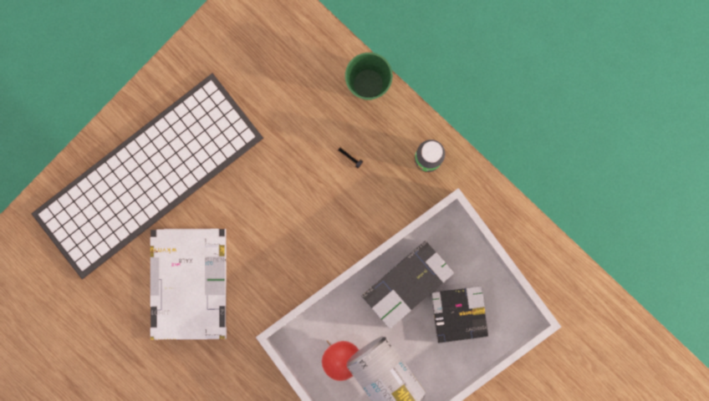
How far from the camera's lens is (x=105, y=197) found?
2.357m

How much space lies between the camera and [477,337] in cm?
232.9

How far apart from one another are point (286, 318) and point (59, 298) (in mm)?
366

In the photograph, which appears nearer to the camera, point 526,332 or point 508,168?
point 526,332

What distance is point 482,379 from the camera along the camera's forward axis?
228.3 centimetres

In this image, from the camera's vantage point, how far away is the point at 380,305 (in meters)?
2.293

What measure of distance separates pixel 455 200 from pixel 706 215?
2.849ft

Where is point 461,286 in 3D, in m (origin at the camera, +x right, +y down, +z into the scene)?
(0.167, 0.133, 2.363)

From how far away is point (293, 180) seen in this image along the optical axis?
2.375 meters

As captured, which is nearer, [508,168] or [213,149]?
[213,149]

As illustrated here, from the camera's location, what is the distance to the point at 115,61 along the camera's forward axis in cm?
303.9

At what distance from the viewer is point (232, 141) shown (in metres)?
2.362

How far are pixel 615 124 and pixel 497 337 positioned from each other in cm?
82.1

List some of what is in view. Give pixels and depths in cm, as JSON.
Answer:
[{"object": "book", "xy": [188, 284], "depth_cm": 235.2}, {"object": "bottle", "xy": [430, 155], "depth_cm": 225.4}]

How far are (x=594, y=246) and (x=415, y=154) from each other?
81.5 cm

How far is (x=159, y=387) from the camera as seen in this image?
2.358 m

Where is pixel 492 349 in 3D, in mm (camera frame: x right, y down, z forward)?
(215, 232, 2357)
